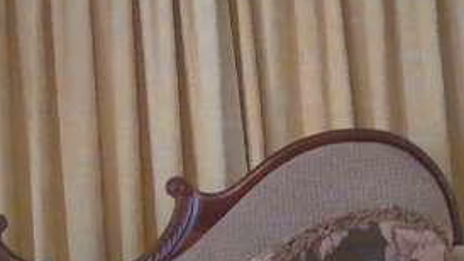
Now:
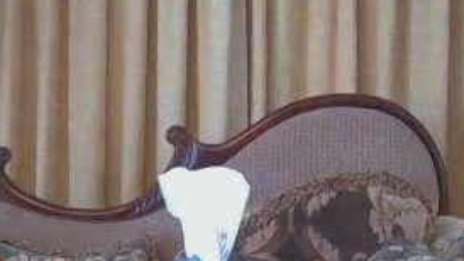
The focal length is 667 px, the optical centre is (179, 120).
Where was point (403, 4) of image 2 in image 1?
[392, 34]
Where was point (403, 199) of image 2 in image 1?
[417, 232]
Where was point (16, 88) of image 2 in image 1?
[7, 153]
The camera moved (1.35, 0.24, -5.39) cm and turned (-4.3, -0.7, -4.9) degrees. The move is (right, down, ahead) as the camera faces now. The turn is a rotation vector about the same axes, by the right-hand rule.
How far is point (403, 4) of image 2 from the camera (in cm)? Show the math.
In image 1: (392, 34)
Lens distortion: small
Without the rotation = (392, 34) rotated by (4.3, 0.7, 4.9) degrees = (412, 1)
Disparity in x = 412 - 403 = 9 px, too small to triangulate
Depth by eye: about 256.2 cm
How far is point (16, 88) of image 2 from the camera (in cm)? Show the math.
In image 1: (7, 153)
Lens distortion: small
Without the rotation = (7, 153) rotated by (4.3, 0.7, 4.9) degrees = (16, 89)
Disparity in y = 89 - 88 = 1 px, too small to triangulate
Depth by eye: about 259.3 cm
